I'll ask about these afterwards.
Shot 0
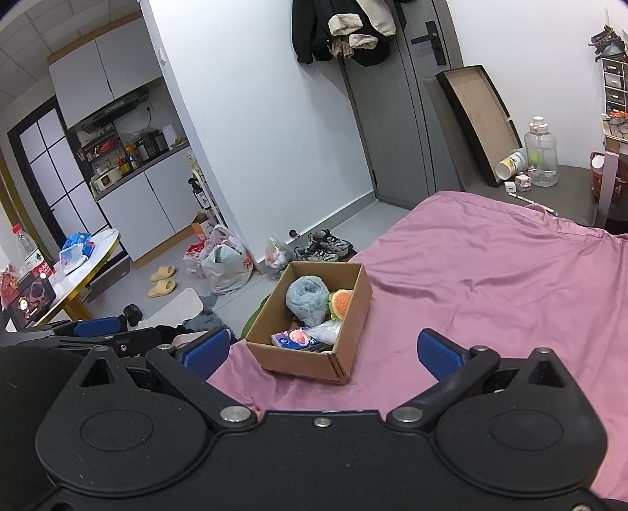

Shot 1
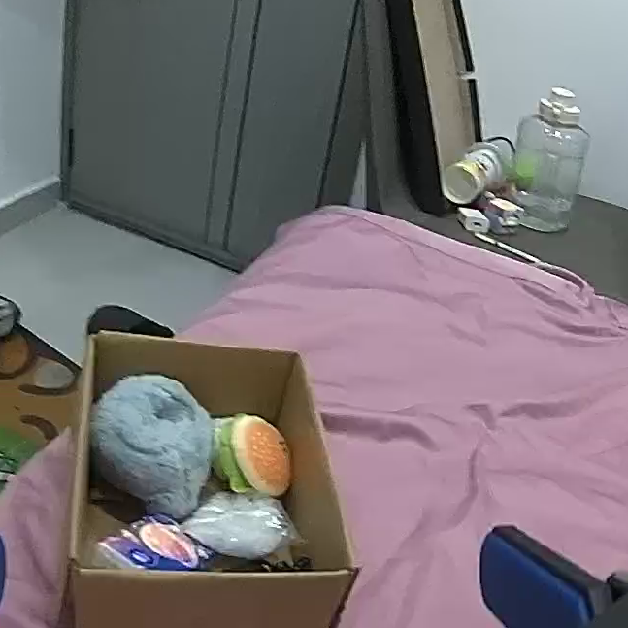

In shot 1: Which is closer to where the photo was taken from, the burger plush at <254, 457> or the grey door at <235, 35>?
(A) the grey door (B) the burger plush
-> B
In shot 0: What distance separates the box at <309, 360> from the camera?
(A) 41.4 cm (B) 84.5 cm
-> A
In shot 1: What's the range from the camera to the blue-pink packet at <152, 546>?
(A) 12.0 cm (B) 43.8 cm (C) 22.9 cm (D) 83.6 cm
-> B
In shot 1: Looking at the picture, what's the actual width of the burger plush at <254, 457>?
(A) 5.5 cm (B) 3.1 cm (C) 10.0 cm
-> A
